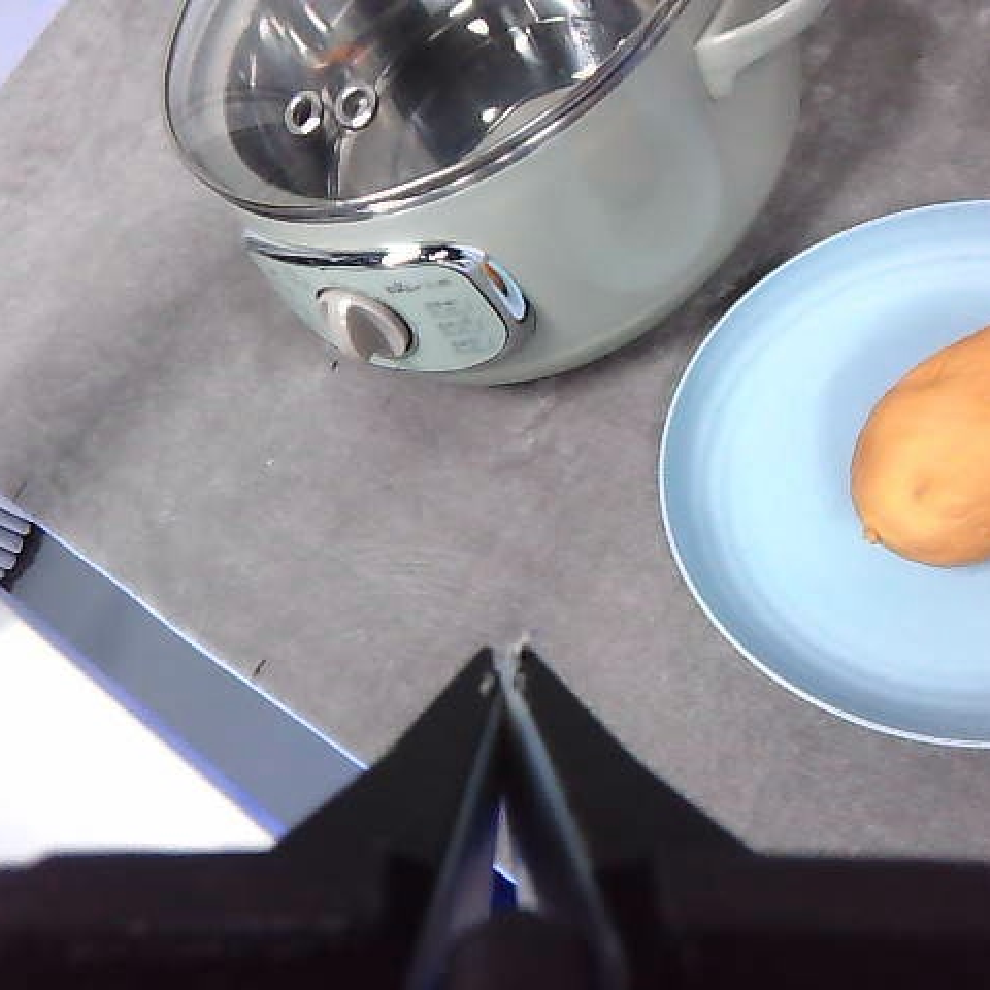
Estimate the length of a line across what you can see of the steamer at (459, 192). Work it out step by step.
Physical span ≈ 21.6 cm
Edge pixels: (215, 192), (770, 192)
Apparent span = 770 − 215 = 555 px
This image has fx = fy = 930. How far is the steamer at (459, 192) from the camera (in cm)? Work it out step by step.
Depth = focal length × physical span ÷ apparent span = 930 × 21.6 ÷ 555 = 36.2 cm
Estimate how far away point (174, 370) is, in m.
0.529
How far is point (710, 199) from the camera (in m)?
0.350
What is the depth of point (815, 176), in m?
0.409
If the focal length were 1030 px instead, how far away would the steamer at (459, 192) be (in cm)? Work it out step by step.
Depth = focal length × physical span ÷ apparent span = 1030 × 21.6 ÷ 555 = 40.1 cm
